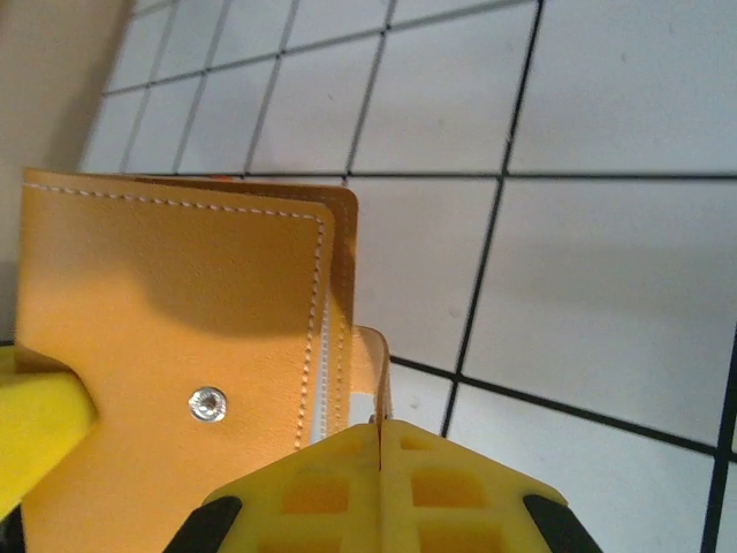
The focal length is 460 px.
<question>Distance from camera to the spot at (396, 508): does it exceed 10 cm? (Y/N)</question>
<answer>N</answer>
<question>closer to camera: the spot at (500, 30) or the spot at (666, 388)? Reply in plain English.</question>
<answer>Of the spot at (500, 30) and the spot at (666, 388), the camera is closer to the spot at (666, 388).</answer>
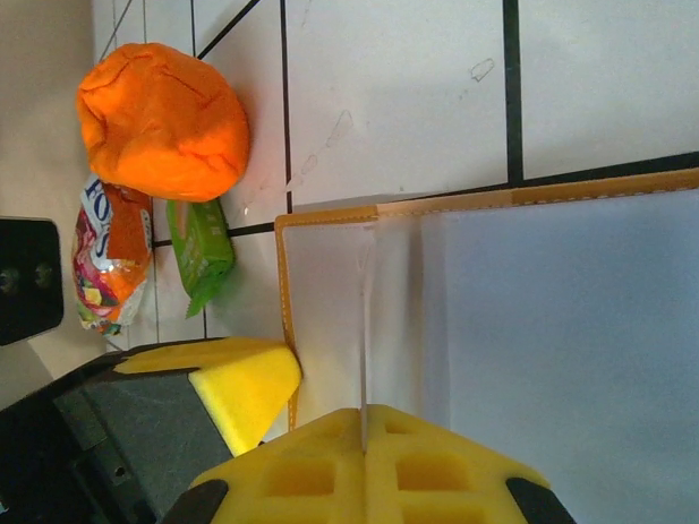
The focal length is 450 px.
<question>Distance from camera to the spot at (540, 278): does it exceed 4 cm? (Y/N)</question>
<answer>Y</answer>
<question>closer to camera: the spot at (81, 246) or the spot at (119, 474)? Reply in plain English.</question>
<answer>Of the spot at (81, 246) and the spot at (119, 474), the camera is closer to the spot at (119, 474).</answer>
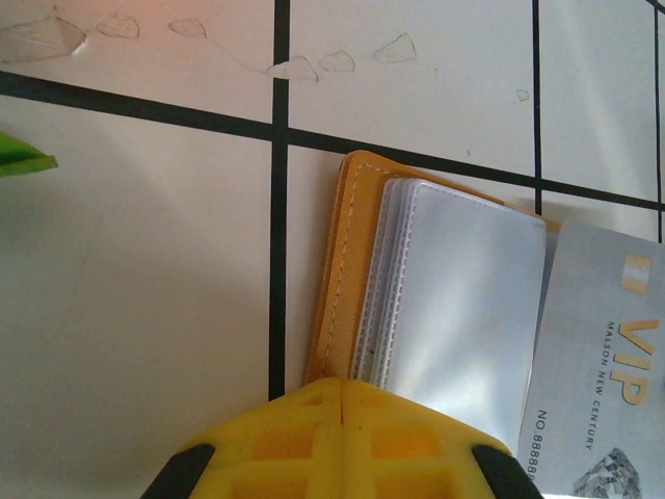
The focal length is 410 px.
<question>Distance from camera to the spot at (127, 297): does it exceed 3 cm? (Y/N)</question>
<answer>Y</answer>
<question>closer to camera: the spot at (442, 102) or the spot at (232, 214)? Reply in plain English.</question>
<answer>Of the spot at (442, 102) and the spot at (232, 214), the camera is closer to the spot at (232, 214).</answer>
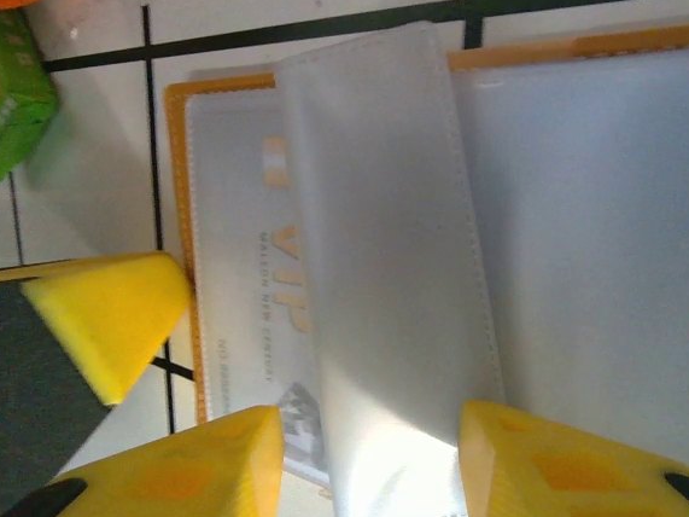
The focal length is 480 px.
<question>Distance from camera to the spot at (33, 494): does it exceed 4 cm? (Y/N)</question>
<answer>Y</answer>
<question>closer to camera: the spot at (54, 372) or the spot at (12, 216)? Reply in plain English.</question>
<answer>Of the spot at (54, 372) and the spot at (12, 216), the camera is closer to the spot at (54, 372).</answer>
